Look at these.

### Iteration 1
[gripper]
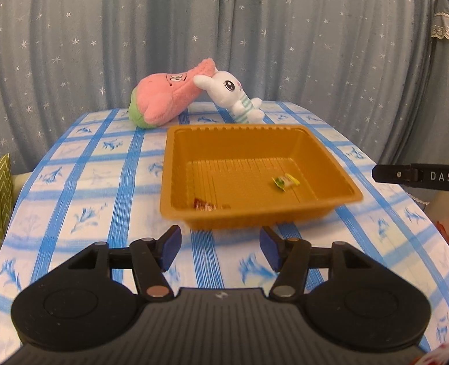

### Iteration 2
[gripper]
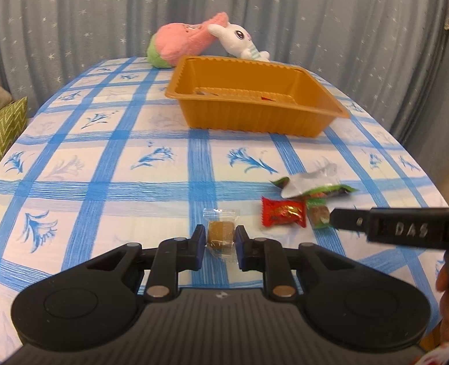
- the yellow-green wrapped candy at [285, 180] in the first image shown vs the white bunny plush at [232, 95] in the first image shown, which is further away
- Looks like the white bunny plush.
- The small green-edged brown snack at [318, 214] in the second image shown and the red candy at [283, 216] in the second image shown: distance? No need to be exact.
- About 4 centimetres apart.

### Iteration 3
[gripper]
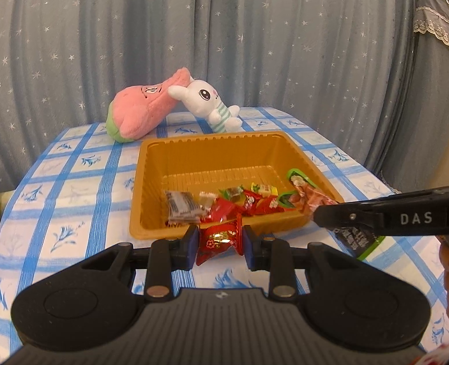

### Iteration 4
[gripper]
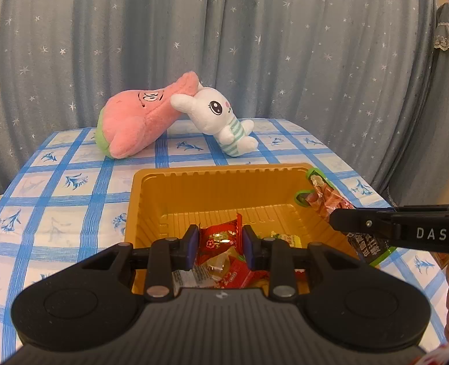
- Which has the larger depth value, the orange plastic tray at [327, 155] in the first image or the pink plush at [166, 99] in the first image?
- The pink plush is more distant.
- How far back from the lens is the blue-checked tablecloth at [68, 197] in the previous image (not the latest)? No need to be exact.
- Looks like 32 centimetres.
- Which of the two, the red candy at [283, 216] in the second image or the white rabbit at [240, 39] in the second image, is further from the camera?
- That's the white rabbit.
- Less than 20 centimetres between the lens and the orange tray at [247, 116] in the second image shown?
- No.
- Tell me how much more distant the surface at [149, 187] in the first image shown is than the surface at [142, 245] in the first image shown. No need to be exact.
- Roughly 25 centimetres.
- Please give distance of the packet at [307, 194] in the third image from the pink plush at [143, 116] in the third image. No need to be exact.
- Best guess: 38 centimetres.
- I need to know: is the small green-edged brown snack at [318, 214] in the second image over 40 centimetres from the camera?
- No.
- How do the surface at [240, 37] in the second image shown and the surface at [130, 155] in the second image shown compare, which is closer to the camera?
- The surface at [130, 155] in the second image shown is nearer.
